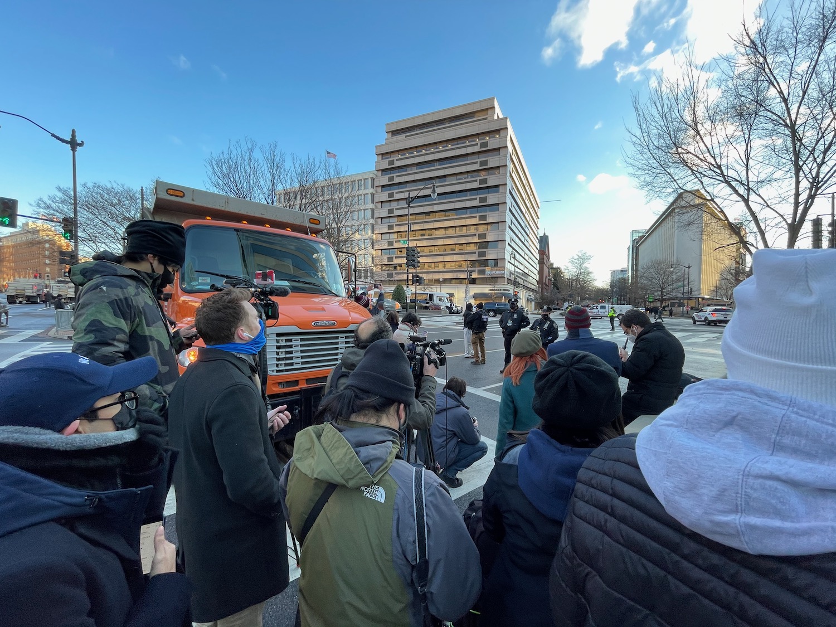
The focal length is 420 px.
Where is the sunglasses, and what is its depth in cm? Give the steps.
Position in the image: (122, 399)
Edge pixels: (81, 417), (139, 397)
Size in the image = sqrt((139 - 81)**2 + (417 - 397)**2) = 61 px
Real size ~ 14.4 cm
Depth = focal length * real size / size in the image = 420 * 14.4 / 61 = 99.1 cm
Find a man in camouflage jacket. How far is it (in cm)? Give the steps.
Position in the image: (132, 307)
Edge pixels: (135, 222), (140, 406)
Size in the image = sqrt((140 - 135)**2 + (406 - 222)**2) = 184 px
Real size ~ 73.5 cm
Depth = focal length * real size / size in the image = 420 * 73.5 / 184 = 167.8 cm
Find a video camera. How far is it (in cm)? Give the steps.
Position in the image: (255, 292)
Edge pixels: (195, 270), (277, 306)
Size in the image = sqrt((277 - 195)**2 + (306 - 270)**2) = 90 px
Real size ~ 44.7 cm
Depth = focal length * real size / size in the image = 420 * 44.7 / 90 = 208.6 cm
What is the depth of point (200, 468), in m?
1.255
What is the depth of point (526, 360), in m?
2.174
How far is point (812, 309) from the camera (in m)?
0.792
